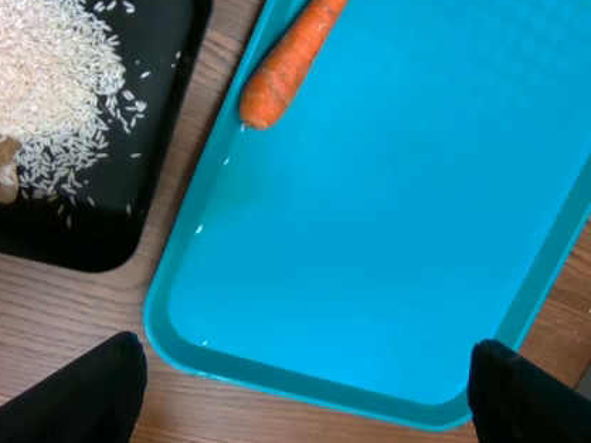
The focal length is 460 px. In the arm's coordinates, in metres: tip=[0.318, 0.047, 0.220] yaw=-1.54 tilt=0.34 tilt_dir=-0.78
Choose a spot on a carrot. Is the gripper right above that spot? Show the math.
Carrot: pixel (271, 88)
Spot straight below the gripper: (223, 170)
Offset right in the image ≈ 0.028 m
Offset up in the image ≈ 0.053 m
Image right, in the arm's axes = (cos(yaw), sin(yaw)) = (cos(-1.54), sin(-1.54)) = (0.031, -1.000)
Image up, in the arm's axes = (-sin(yaw), cos(yaw)) = (1.000, 0.031)
Move = offset right × image right + offset up × image up = 0.028 × (0.031, -1.000) + 0.053 × (1.000, 0.031) = (0.054, -0.026) m
New position = tip + move = (0.318, 0.047) + (0.054, -0.026) = (0.372, 0.021) m
Length of the move = √(0.054² + (-0.026)²) = 0.060 m
Lined up (within 0.02 m)? 0.060 ≥ 0.02, so no
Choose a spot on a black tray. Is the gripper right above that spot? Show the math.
Black tray: pixel (19, 229)
Spot straight below the gripper: (223, 170)
Offset right in the image ≈ -0.125 m
Offset up in the image ≈ -0.032 m
Image right, in the arm's axes = (cos(yaw), sin(yaw)) = (cos(-1.54), sin(-1.54)) = (0.031, -1.000)
Image up, in the arm's axes = (-sin(yaw), cos(yaw)) = (1.000, 0.031)
Move = offset right × image right + offset up × image up = -0.125 × (0.031, -1.000) + (-0.032) × (1.000, 0.031) = (-0.036, 0.124) m
New position = tip + move = (0.318, 0.047) + (-0.036, 0.124) = (0.282, 0.171) m
Length of the move = √((-0.036)² + 0.124²) = 0.129 m
Lined up (within 0.02 m)? 0.129 ≥ 0.02, so no
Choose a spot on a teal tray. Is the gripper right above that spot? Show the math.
Teal tray: pixel (381, 220)
Spot straight below the gripper: (223, 170)
Offset right in the image ≈ 0.117 m
Offset up in the image ≈ -0.043 m
Image right, in the arm's axes = (cos(yaw), sin(yaw)) = (cos(-1.54), sin(-1.54)) = (0.031, -1.000)
Image up, in the arm's axes = (-sin(yaw), cos(yaw)) = (1.000, 0.031)
Move = offset right × image right + offset up × image up = 0.117 × (0.031, -1.000) + (-0.043) × (1.000, 0.031) = (-0.039, -0.118) m
New position = tip + move = (0.318, 0.047) + (-0.039, -0.118) = (0.279, -0.071) m
Length of the move = √((-0.039)² + (-0.118)²) = 0.124 m
Lined up (within 0.02 m)? 0.124 ≥ 0.02, so no
